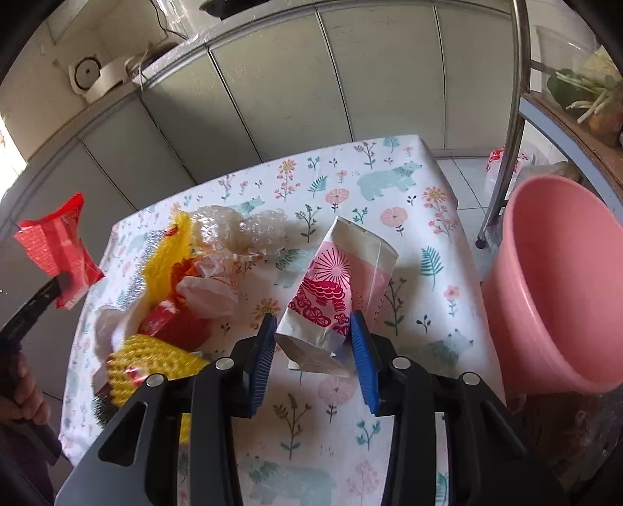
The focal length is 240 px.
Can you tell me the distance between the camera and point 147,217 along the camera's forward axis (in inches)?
12.36

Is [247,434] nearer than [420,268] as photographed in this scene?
Yes

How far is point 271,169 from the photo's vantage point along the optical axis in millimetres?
265

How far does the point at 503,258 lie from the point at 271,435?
21.0 centimetres

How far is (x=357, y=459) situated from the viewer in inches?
3.93

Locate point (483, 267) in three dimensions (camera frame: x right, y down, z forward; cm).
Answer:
(51.5, 2.9, 59.4)

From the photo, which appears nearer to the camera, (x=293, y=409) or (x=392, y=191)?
(x=293, y=409)

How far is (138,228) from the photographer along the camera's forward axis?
1.032 ft

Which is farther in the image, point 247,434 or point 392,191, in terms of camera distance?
point 392,191

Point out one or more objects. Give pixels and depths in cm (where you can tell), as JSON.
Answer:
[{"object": "pink basin", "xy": [561, 280]}, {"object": "pink-and-white paper bag", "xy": [335, 280], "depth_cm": 12.7}, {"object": "red box", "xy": [171, 323], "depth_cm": 14.8}, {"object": "metal rack pole", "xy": [516, 122]}, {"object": "floral tablecloth", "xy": [409, 202], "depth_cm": 19.0}]

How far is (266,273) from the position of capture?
196mm

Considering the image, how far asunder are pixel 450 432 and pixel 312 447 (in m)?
0.094

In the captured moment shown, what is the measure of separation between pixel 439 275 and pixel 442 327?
0.117 ft

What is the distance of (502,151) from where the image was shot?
579 millimetres

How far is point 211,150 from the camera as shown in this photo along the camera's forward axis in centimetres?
91.3

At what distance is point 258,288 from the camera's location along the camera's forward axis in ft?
0.622

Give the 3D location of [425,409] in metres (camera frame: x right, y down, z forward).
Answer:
(0.032, 0.043, 0.053)

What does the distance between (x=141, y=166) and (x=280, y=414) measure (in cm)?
99.7
